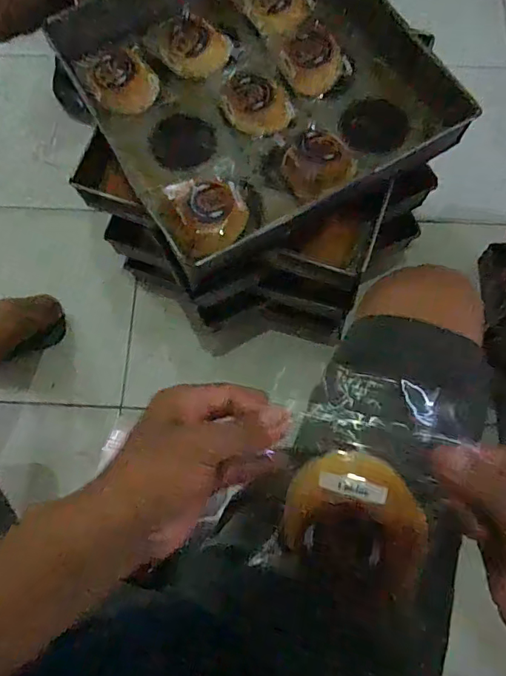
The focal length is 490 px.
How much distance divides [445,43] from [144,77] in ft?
3.730

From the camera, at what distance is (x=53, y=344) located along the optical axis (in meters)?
0.958

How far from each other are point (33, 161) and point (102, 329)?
17.65 inches

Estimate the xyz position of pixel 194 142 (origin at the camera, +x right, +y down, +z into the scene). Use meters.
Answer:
(-0.082, -0.273, 0.664)

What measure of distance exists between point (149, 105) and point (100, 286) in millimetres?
409

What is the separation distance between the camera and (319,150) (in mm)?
599

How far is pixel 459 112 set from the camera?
604 millimetres

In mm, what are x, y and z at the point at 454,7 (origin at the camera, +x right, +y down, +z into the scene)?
(582, -955, 1350)

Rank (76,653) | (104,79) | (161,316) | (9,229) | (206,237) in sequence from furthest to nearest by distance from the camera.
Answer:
(9,229), (161,316), (104,79), (206,237), (76,653)

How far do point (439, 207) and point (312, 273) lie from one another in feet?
1.519

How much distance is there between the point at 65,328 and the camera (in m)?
0.956

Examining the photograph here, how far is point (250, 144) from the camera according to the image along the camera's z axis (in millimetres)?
642

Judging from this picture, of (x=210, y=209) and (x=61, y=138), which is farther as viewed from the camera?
(x=61, y=138)

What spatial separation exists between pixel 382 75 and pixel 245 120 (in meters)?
0.197

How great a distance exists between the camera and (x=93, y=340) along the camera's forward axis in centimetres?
96.1

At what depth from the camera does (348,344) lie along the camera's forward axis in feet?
1.390

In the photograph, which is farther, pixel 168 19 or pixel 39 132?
pixel 39 132

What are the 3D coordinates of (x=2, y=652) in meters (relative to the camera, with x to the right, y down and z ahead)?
(-0.134, 0.167, 0.271)

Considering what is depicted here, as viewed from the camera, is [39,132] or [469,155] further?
[39,132]

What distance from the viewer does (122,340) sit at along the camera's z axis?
0.958 m

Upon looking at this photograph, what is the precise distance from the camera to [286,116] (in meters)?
0.629

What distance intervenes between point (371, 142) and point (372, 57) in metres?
0.114

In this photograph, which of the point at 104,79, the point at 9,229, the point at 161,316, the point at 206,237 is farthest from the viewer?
the point at 9,229
